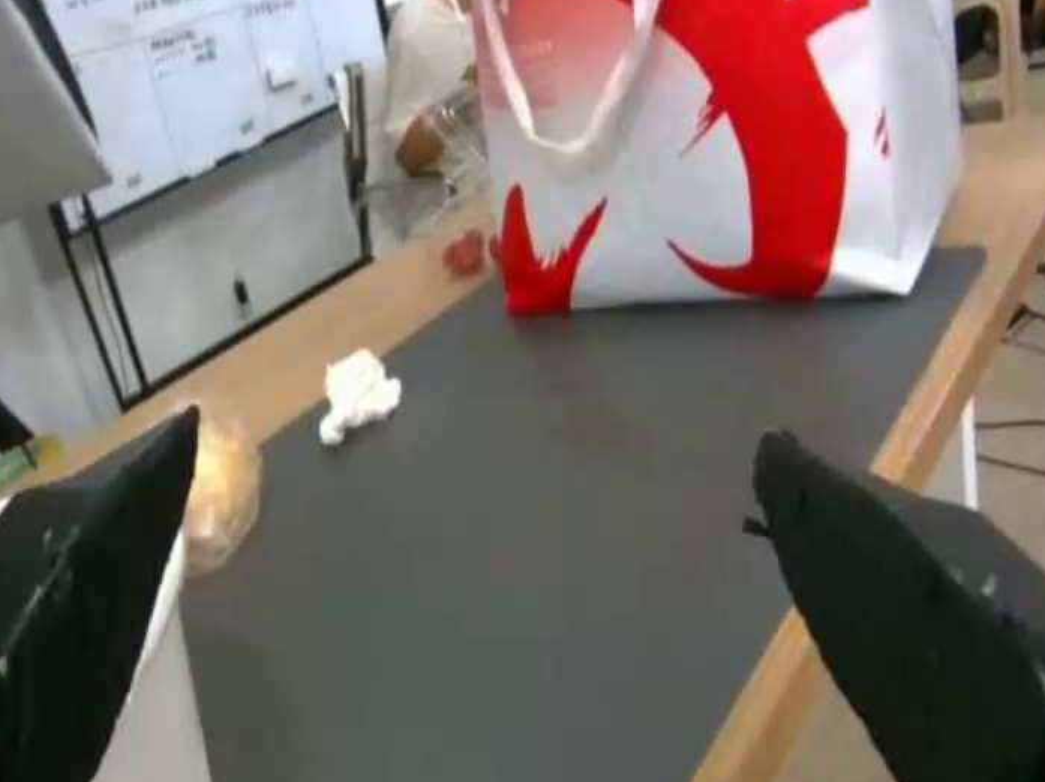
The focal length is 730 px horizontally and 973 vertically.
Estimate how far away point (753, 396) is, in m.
0.398
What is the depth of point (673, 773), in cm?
23.6
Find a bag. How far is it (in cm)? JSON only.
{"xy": [720, 95], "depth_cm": 42.1}
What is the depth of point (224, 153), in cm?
292.9
